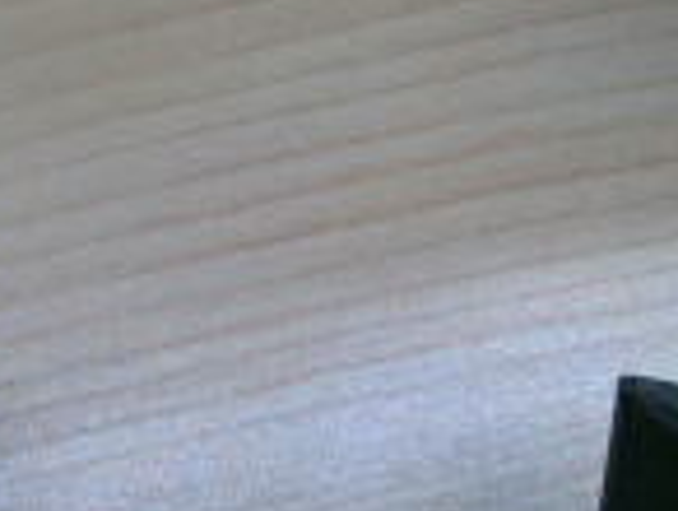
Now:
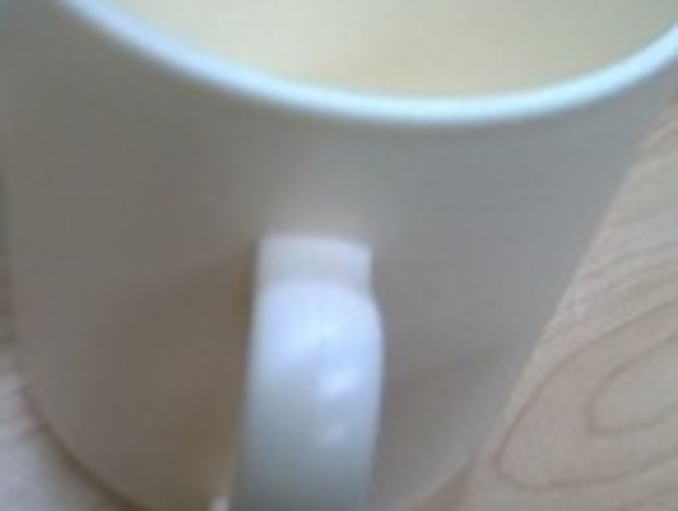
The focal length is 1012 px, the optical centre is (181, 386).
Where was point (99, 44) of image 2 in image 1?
out of view
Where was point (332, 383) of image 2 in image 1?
out of view
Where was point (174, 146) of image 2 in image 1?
out of view
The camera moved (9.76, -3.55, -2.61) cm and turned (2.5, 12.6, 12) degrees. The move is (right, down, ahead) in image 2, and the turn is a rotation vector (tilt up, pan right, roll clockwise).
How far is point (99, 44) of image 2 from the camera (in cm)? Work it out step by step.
In image 1: out of view, so can't triangulate
Depth by eye ≈ 9.8 cm
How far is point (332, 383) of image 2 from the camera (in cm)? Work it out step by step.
In image 1: out of view, so can't triangulate
Depth by eye ≈ 9.1 cm
